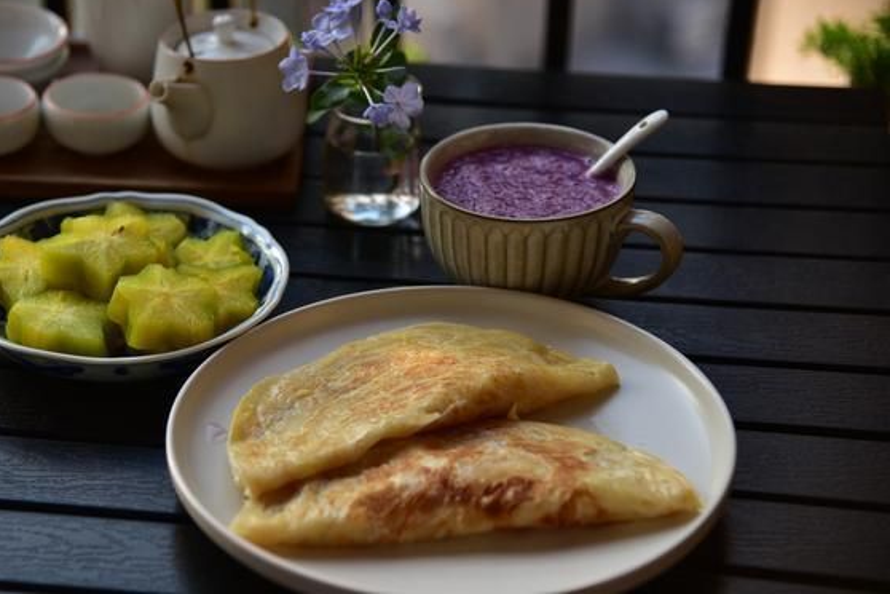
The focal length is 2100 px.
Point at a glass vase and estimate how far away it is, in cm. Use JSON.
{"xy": [370, 170], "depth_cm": 112.5}
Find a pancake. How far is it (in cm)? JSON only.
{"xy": [471, 487], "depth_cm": 88.8}
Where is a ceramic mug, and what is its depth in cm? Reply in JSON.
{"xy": [541, 238], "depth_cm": 101.2}
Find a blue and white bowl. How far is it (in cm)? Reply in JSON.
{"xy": [85, 205], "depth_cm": 109.1}
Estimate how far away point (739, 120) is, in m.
1.26
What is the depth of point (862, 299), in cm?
108.0
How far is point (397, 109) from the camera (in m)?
1.06
